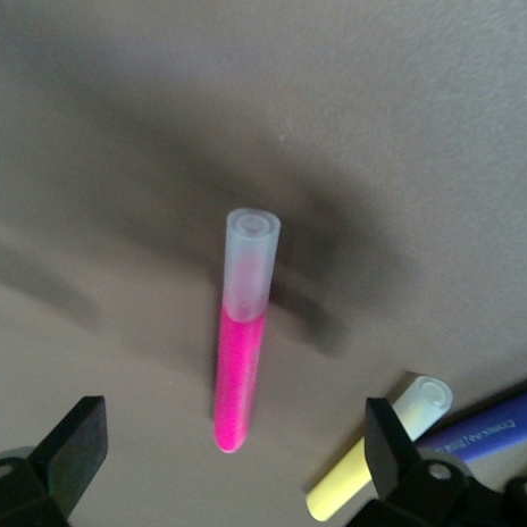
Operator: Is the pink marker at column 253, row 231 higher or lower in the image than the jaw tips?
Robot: higher
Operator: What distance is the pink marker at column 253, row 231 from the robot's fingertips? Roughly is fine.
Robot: ~80 millimeters
